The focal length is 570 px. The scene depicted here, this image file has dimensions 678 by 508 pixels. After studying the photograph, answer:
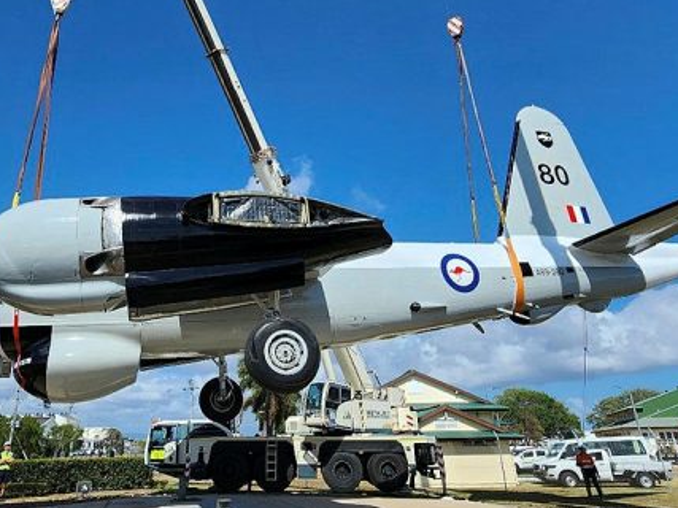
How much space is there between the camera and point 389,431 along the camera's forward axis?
19.1m

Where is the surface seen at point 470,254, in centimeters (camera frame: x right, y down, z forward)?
(269, 0, 1239)

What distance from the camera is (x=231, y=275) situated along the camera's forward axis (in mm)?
8948

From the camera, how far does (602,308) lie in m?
14.0

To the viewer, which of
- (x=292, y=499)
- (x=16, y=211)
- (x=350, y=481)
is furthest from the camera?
(x=350, y=481)

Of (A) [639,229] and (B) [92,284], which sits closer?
(B) [92,284]

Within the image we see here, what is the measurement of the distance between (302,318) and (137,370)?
322cm

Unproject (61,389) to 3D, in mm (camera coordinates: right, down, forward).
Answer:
(-4795, 2343, 9306)

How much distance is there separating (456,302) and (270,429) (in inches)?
1002

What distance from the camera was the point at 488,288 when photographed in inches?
481

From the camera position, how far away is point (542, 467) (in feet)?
108

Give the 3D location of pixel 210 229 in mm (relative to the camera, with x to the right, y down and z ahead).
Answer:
(-2034, -385, 8681)

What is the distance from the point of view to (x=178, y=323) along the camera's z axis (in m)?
10.4

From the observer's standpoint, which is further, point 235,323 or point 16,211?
point 235,323

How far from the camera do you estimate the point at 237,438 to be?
15.7m

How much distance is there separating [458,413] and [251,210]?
91.7 ft

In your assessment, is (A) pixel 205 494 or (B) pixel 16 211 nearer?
(B) pixel 16 211

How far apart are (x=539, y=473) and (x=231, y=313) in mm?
29350

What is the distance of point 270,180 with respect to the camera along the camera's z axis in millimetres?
21025

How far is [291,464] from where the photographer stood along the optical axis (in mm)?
15919

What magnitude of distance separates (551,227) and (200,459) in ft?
35.9

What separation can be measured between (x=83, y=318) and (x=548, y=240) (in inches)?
401

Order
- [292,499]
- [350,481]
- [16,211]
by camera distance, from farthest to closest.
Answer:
[350,481], [292,499], [16,211]
